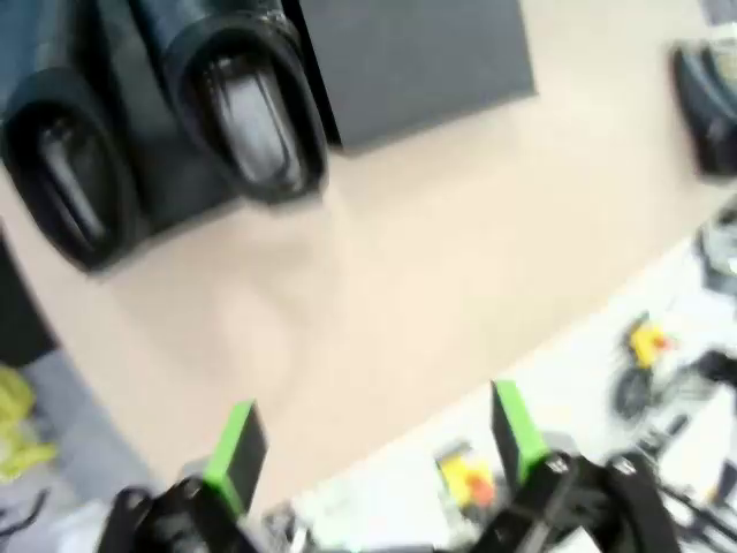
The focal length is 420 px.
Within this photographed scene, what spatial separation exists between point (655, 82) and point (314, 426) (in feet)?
2.326

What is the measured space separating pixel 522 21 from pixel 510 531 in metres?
0.406

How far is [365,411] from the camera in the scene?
45.3 centimetres

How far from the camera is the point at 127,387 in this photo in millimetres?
360

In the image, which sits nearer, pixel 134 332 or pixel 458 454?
pixel 134 332

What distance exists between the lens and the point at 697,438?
35.36 inches

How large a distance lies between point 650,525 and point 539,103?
1.567 feet

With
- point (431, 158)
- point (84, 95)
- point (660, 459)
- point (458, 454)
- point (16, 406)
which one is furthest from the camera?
point (16, 406)

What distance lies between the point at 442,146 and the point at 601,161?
0.252m

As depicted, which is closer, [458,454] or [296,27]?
[296,27]

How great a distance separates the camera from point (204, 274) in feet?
1.192

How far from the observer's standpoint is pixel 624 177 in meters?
0.510

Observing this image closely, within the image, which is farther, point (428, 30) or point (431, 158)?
point (431, 158)

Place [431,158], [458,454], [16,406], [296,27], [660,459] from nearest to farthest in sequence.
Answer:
[296,27], [431,158], [458,454], [660,459], [16,406]

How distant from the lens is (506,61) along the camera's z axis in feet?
1.100

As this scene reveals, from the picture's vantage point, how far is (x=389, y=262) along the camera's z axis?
421 mm

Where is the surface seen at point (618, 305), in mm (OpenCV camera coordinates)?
(512, 46, 753)

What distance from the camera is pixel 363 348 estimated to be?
0.433 meters

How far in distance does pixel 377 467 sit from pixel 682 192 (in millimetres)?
708

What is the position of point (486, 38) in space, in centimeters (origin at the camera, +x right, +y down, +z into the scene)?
(10.4, -21.7, 31.8)

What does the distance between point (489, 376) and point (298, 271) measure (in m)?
0.275

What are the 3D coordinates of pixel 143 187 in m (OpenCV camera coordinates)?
(-0.162, -0.069, 0.265)

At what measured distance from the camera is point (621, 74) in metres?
0.472
